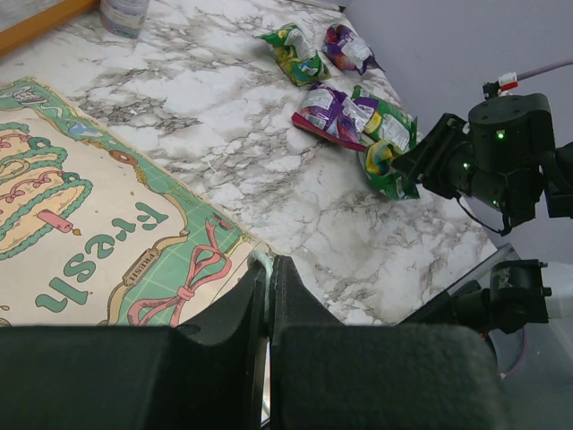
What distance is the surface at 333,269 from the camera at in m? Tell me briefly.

That's 0.496 m.

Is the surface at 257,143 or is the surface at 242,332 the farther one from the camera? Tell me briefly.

The surface at 257,143.

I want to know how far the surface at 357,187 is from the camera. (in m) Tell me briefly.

0.607 m, roughly.

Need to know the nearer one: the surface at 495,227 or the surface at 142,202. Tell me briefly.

The surface at 142,202 is closer to the camera.

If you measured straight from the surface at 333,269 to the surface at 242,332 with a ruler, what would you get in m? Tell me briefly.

I'd say 0.432 m.

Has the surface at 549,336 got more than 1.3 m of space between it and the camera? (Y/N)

N.

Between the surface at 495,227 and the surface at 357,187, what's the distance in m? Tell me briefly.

Somewhere around 0.389 m.

